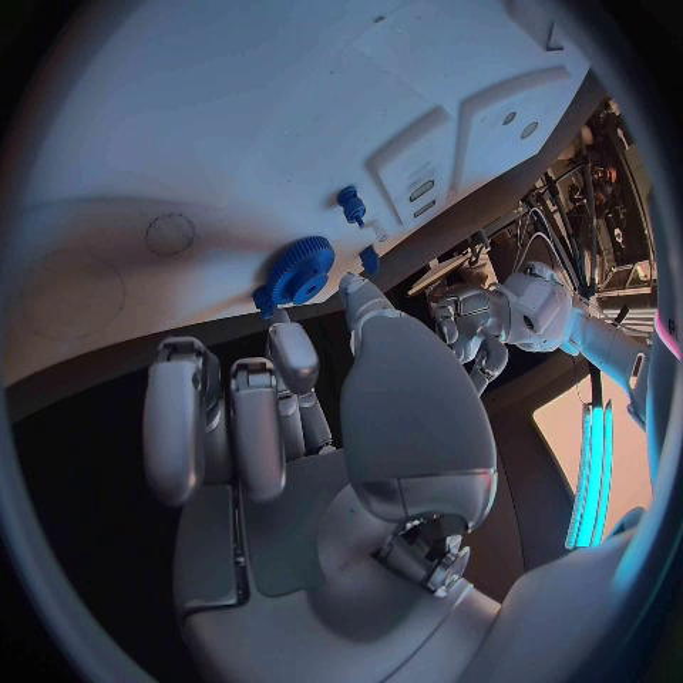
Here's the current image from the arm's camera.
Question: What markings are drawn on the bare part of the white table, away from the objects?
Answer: There are faint, dark circular outlines drawn on it.

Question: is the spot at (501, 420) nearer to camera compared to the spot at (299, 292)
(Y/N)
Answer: N

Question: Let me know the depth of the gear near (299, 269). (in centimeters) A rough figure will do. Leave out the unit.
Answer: 14

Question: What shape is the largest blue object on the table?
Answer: Round, like a thick disc

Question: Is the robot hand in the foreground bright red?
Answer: No, the hand is grey and silver.

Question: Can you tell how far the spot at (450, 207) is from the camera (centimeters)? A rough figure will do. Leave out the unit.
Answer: 21

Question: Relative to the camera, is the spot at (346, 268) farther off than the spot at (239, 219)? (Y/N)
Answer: Y

